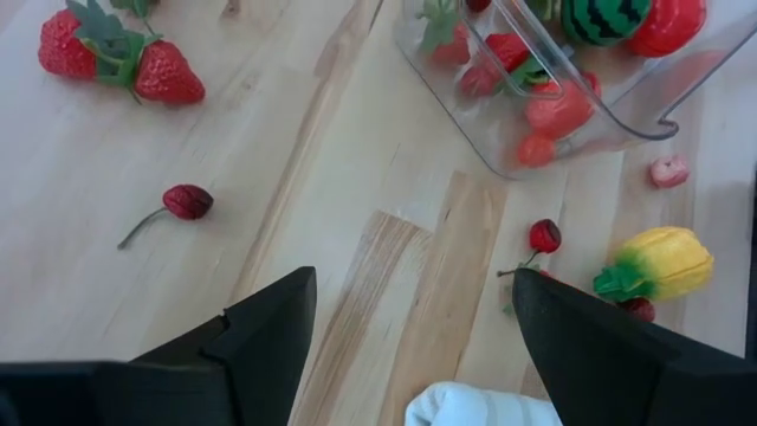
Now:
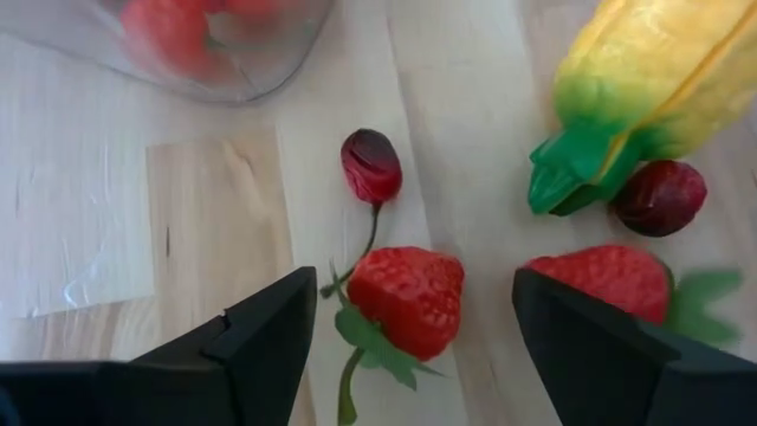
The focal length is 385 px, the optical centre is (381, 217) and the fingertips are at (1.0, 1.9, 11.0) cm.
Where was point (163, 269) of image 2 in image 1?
[441, 225]
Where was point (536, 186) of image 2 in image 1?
[600, 280]
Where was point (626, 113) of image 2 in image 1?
[647, 273]
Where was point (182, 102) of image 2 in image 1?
[479, 160]
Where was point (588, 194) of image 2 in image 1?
[618, 294]
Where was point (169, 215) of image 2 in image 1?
[452, 205]
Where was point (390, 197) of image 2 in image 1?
[549, 252]
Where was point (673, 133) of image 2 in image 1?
[657, 289]
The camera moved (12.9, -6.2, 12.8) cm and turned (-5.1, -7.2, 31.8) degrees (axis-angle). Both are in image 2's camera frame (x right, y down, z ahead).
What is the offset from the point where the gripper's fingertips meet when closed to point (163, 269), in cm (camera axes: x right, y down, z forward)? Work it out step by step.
Same point in image 1: (441, 225)
Lens distortion: small
With the camera's turn undone = (441, 225) rotated by (5.1, 7.2, -31.8) degrees = (475, 145)
Shift in x = 475 − 163 = 312 px
Pixels from centre = 475 − 381 = 94 px
Depth = (focal length × move right − pixels from centre × move ahead) ÷ shift = (385 × 12.9 − 94 × 12.8) ÷ 312 = (4966.5 − 1203.2) ÷ 312 = 3763.3 ÷ 312 = 12.1 cm
Right of the camera = (x − centre x) × depth ÷ focal length = (163 − 381) × 12.1 ÷ 385 = -6.9 cm
Down from the camera = (y − centre y) × depth ÷ focal length = (269 − 217) × 12.1 ÷ 385 = 1.6 cm
From the fingertips = (right, down, depth) − fingertips = (-6.9, 1.6, 12.1) − (1.0, 1.9, 11.0) = (-7.9, -0.3, 1.1) cm
If I closed now, would that point be between the fingertips? no
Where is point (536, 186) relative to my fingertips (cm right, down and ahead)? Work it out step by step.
Same point in image 1: (600, 280)
Lens distortion: small
With the camera's turn undone = (600, 280) rotated by (5.1, 7.2, -31.8) degrees = (659, 101)
Shift in x = 659 − 536 = 123 px
Pixels from centre = 659 − 381 = 278 px
Depth = (focal length × move right − pixels from centre × move ahead) ÷ shift = (385 × 12.9 − 278 × 12.8) ÷ 123 = (4966.5 − 3558.4) ÷ 123 = 1408.1 ÷ 123 = 11.4 cm
Right of the camera = (x − centre x) × depth ÷ focal length = (536 − 381) × 11.4 ÷ 385 = 4.6 cm
Down from the camera = (y − centre y) × depth ÷ focal length = (186 − 217) × 11.4 ÷ 385 = -0.9 cm
From the fingertips = (right, down, depth) − fingertips = (4.6, -0.9, 11.4) − (1.0, 1.9, 11.0) = (3.6, -2.8, 0.4) cm
If I closed now, would that point be between the fingertips? no
